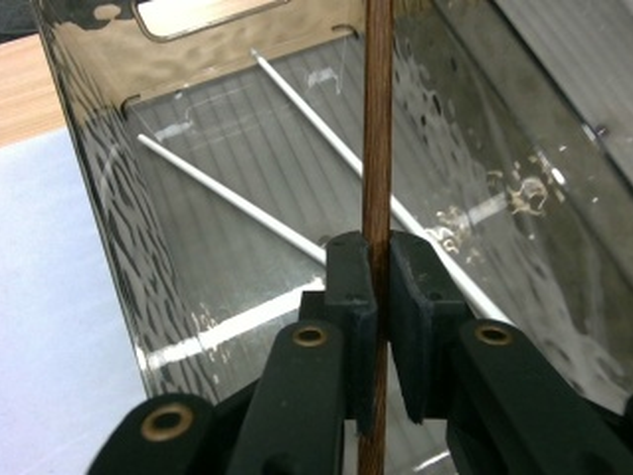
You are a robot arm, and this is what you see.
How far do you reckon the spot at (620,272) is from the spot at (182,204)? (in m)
roughly 0.20 meters

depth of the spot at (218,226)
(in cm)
roughly 22 centimeters

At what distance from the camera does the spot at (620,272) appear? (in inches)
roughly 6 inches

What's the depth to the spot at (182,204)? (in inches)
roughly 9 inches

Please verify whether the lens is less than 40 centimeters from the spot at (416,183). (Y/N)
Y

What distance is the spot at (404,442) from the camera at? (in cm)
roughly 19 centimeters

